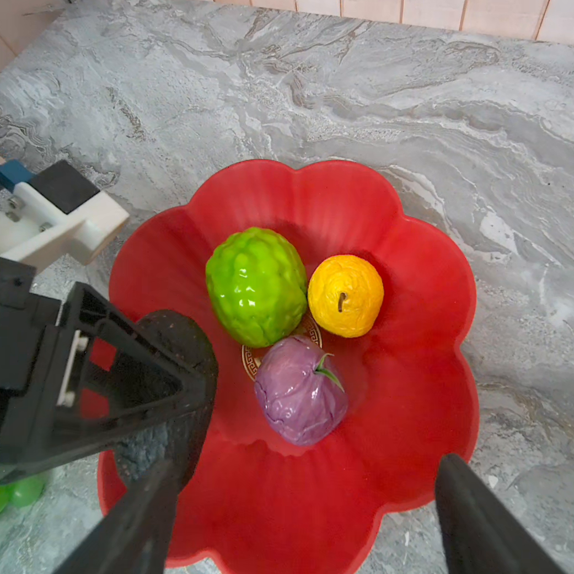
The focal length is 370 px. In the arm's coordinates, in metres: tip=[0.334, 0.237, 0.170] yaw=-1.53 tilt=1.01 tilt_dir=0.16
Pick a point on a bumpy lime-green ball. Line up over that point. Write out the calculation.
Bumpy lime-green ball: pixel (255, 268)
Spot straight below the gripper: (345, 487)
Error right in the image ≈ -0.042 m
Error up in the image ≈ 0.107 m
Image right, in the arm's axes = (cos(yaw), sin(yaw)) = (cos(-1.53), sin(-1.53)) = (0.041, -0.999)
Image up, in the arm's axes = (-sin(yaw), cos(yaw)) = (0.999, 0.041)
Move = error right * image right + error up * image up = -0.042 * (0.041, -0.999) + 0.107 * (0.999, 0.041) = (0.105, 0.046) m
Goal = tip + move = (0.334, 0.237) + (0.105, 0.046) = (0.439, 0.283) m
Distance to move = sqrt(0.105^2 + 0.046^2) = 0.115 m
Lined up before the move (within 0.02 m)? 0.115 >= 0.02, so no
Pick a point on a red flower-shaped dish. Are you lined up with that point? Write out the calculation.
Red flower-shaped dish: pixel (280, 510)
Spot straight below the gripper: (345, 487)
Error right in the image ≈ -0.037 m
Error up in the image ≈ -0.010 m
Image right, in the arm's axes = (cos(yaw), sin(yaw)) = (cos(-1.53), sin(-1.53)) = (0.041, -0.999)
Image up, in the arm's axes = (-sin(yaw), cos(yaw)) = (0.999, 0.041)
Move = error right * image right + error up * image up = -0.037 * (0.041, -0.999) + (-0.010) * (0.999, 0.041) = (-0.012, 0.037) m
Goal = tip + move = (0.334, 0.237) + (-0.012, 0.037) = (0.322, 0.274) m
Distance to move = sqrt((-0.012)^2 + 0.037^2) = 0.039 m
Lined up (within 0.02 m)? 0.039 >= 0.02, so no
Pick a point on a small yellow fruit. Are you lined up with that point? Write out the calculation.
Small yellow fruit: pixel (347, 291)
Spot straight below the gripper: (345, 487)
Error right in the image ≈ 0.011 m
Error up in the image ≈ 0.093 m
Image right, in the arm's axes = (cos(yaw), sin(yaw)) = (cos(-1.53), sin(-1.53)) = (0.041, -0.999)
Image up, in the arm's axes = (-sin(yaw), cos(yaw)) = (0.999, 0.041)
Move = error right * image right + error up * image up = 0.011 * (0.041, -0.999) + 0.093 * (0.999, 0.041) = (0.093, -0.007) m
Goal = tip + move = (0.334, 0.237) + (0.093, -0.007) = (0.427, 0.230) m
Distance to move = sqrt(0.093^2 + (-0.007)^2) = 0.093 m
Lined up (within 0.02 m)? 0.093 >= 0.02, so no
